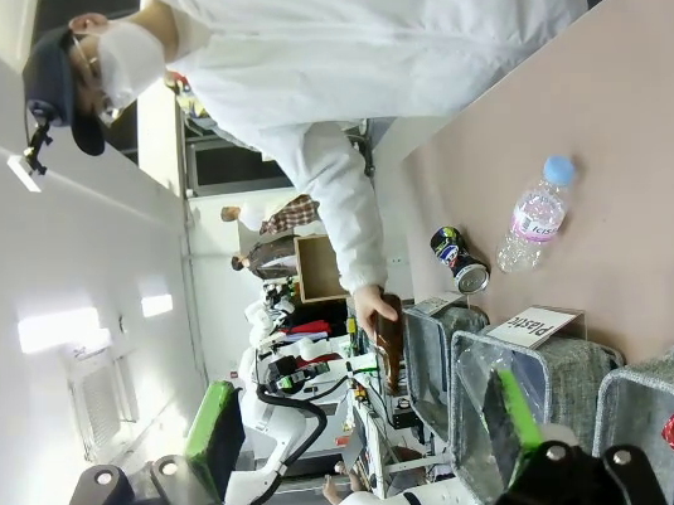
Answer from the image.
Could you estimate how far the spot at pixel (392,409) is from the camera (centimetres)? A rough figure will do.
around 225 cm
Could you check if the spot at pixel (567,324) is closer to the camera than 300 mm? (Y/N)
N
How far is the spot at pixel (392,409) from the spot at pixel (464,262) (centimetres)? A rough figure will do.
around 174 cm
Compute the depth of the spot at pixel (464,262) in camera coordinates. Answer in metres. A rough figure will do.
around 0.70 m
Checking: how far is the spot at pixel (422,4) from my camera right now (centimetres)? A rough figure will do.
around 53 cm
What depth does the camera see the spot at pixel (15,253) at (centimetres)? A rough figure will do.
around 195 cm
